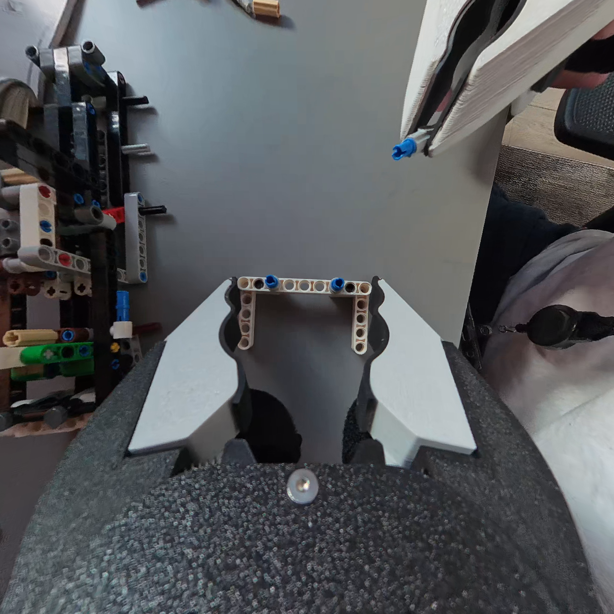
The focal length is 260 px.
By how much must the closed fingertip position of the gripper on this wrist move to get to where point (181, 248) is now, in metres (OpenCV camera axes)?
(-0.077, -0.021, 0.005)

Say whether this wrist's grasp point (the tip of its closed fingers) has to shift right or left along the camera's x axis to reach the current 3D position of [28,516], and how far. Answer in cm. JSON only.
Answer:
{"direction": "left", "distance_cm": 15.8}

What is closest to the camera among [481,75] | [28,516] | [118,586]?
[118,586]

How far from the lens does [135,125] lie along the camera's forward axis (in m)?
0.165

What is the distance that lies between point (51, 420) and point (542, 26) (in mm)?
223

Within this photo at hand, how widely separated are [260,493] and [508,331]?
0.277 meters

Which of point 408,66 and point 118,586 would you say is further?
point 408,66

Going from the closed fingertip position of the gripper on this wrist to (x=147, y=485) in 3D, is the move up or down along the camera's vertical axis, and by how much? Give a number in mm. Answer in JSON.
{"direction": "down", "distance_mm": 51}

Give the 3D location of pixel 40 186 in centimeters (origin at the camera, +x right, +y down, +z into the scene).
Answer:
(-11.8, -5.3, 11.4)

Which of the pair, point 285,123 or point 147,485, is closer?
point 147,485

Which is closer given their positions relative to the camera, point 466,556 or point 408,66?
point 466,556

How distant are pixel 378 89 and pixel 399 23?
48 millimetres

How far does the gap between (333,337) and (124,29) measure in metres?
0.243

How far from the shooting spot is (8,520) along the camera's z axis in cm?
14.6

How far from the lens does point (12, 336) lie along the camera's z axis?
108 mm

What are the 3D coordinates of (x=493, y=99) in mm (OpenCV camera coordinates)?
(64, -72, 89)

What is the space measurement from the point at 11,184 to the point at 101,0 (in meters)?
0.161

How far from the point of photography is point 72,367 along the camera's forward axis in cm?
12.1

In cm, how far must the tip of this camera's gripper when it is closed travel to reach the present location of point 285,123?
10.3

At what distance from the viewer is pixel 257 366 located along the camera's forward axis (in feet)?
0.495

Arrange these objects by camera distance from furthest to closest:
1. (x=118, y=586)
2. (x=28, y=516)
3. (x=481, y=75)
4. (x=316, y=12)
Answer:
1. (x=316, y=12)
2. (x=28, y=516)
3. (x=481, y=75)
4. (x=118, y=586)

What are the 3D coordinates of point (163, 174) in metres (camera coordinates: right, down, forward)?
(-0.090, -0.083, 0.162)

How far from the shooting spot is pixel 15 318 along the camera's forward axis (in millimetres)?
126

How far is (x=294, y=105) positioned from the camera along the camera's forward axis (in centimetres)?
16.4

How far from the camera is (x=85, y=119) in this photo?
0.143 metres

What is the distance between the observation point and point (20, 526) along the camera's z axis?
146 mm

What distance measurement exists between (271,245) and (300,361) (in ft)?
0.236
